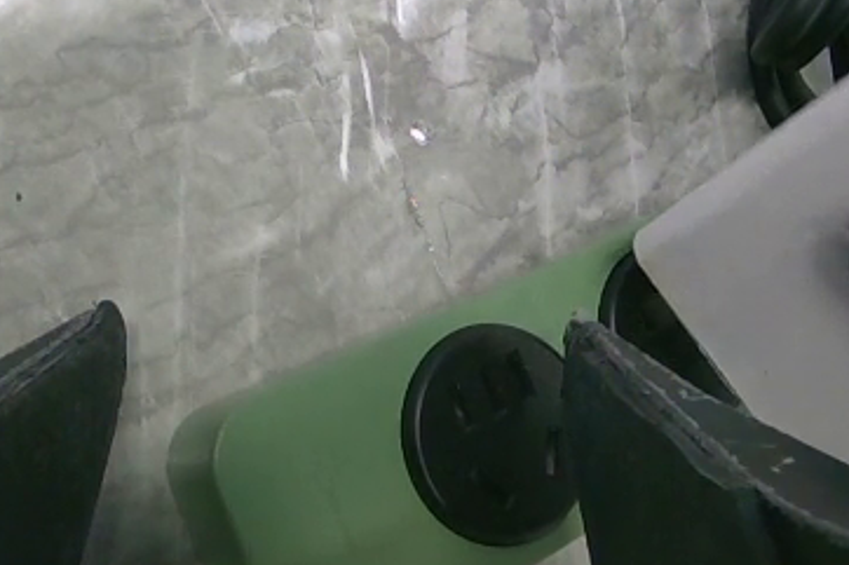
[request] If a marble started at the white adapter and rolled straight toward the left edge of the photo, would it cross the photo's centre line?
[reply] yes
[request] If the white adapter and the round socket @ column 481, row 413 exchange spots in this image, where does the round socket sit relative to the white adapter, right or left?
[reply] right
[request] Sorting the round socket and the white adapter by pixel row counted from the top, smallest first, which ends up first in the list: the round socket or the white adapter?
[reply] the white adapter
